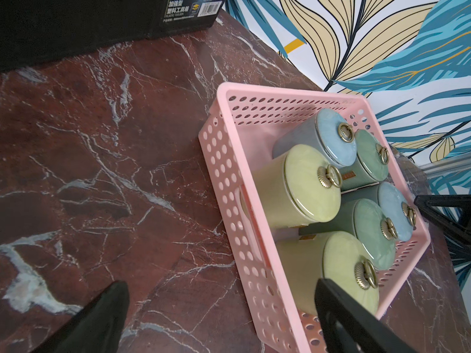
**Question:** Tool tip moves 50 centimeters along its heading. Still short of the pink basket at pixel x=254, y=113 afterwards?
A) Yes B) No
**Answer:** B)

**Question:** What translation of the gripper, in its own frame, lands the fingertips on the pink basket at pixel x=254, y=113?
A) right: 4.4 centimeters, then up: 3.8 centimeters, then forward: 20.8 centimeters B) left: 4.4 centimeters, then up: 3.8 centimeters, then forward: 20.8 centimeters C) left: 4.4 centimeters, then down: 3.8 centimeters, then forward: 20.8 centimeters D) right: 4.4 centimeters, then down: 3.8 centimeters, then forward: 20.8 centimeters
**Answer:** A)

